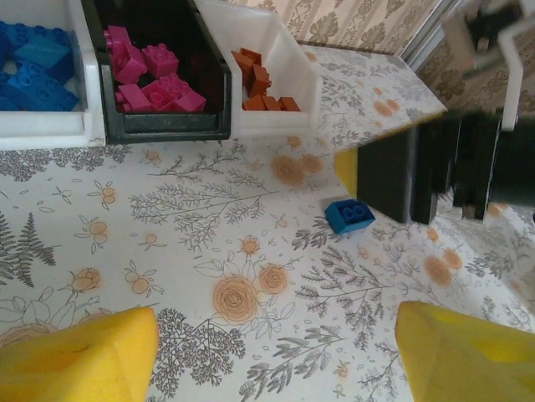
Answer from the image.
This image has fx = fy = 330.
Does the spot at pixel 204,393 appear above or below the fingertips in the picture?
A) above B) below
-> B)
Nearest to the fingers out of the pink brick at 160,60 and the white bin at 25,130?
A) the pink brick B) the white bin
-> B)
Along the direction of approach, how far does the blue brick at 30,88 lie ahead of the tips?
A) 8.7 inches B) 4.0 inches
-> A)
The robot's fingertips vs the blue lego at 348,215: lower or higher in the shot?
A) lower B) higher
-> A)
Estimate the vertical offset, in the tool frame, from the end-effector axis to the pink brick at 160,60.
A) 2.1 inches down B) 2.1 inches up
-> B)
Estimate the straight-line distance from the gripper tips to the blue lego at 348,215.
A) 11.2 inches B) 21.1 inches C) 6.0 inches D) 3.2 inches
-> A)
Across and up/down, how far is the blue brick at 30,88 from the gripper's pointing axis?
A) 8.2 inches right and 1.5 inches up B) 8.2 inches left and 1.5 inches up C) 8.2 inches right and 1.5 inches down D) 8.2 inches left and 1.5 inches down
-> B)
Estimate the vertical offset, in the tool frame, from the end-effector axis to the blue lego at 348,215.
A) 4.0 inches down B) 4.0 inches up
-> A)
